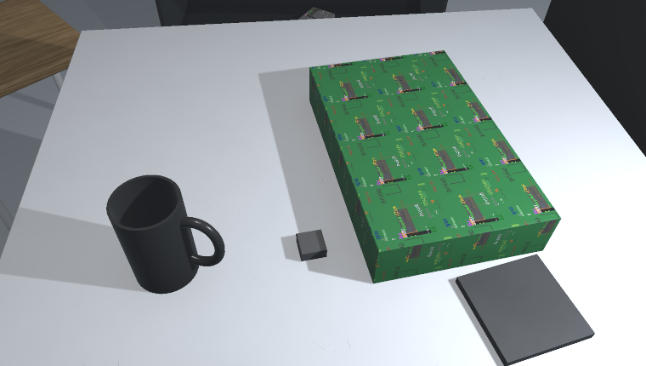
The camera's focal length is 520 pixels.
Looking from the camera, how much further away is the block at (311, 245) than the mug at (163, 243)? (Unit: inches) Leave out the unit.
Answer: 3.2
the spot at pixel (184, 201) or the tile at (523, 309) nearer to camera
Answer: tile at (523, 309)
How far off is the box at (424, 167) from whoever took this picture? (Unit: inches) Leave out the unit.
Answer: 22.2
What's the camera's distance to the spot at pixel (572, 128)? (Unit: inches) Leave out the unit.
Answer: 27.4
